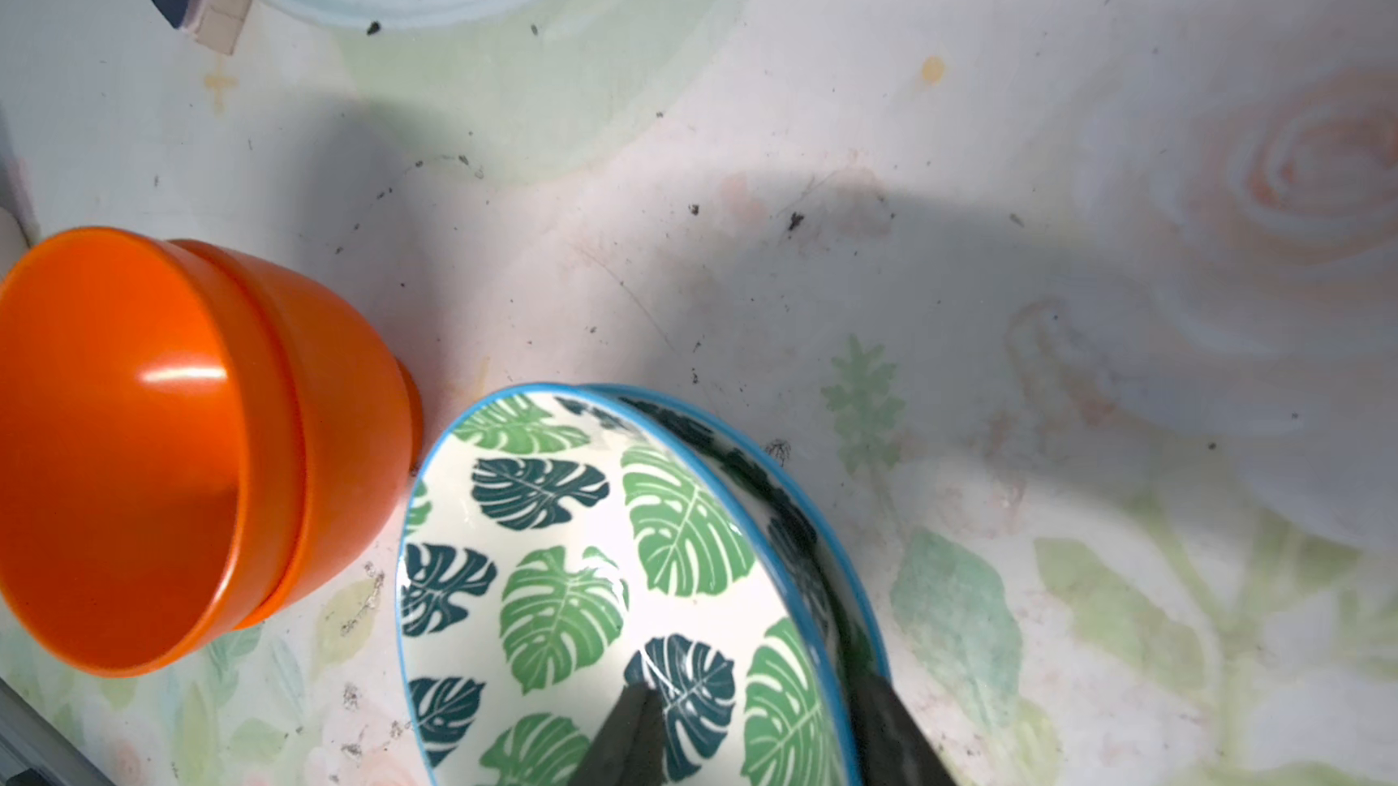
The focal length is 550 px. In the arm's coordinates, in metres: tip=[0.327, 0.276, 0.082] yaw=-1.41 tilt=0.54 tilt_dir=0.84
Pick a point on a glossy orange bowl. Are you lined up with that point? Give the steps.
Glossy orange bowl: pixel (130, 417)
Spot straight below the gripper: (836, 559)
Offset right in the picture ~ -0.225 m
Offset up in the picture ~ 0.035 m
Picture right, in the arm's axes = (cos(yaw), sin(yaw)) = (cos(-1.41), sin(-1.41)) = (0.160, -0.987)
Picture up, in the arm's axes = (-sin(yaw), cos(yaw)) = (0.987, 0.160)
Move = offset right * picture right + offset up * picture up = -0.225 * (0.160, -0.987) + 0.035 * (0.987, 0.160) = (-0.001, 0.228) m
Target = tip + move = (0.327, 0.276) + (-0.001, 0.228) = (0.326, 0.504) m
Length of the move = sqrt((-0.001)**2 + 0.228**2) = 0.228 m
Lined up (within 0.02 m)? 0.228 >= 0.02, so no
